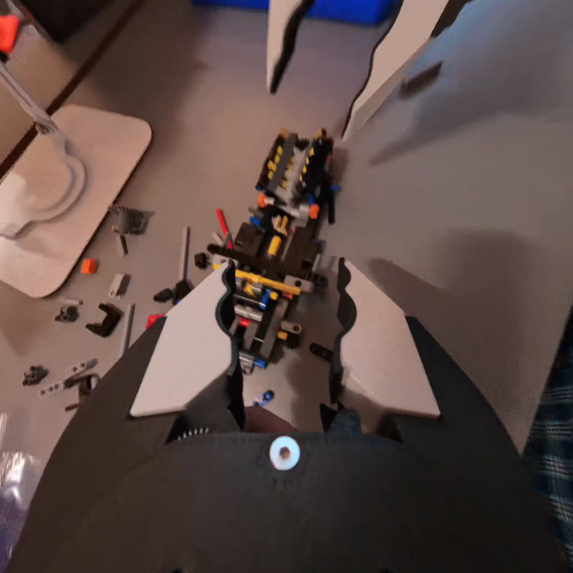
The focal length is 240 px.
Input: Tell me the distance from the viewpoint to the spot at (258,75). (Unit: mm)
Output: Around 273 mm.
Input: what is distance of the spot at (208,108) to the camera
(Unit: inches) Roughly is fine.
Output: I'd say 11 in.
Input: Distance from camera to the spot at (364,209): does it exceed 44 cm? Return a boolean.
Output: false
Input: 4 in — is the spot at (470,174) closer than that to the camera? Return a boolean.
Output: false
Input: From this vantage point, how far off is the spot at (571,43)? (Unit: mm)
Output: The depth is 216 mm.
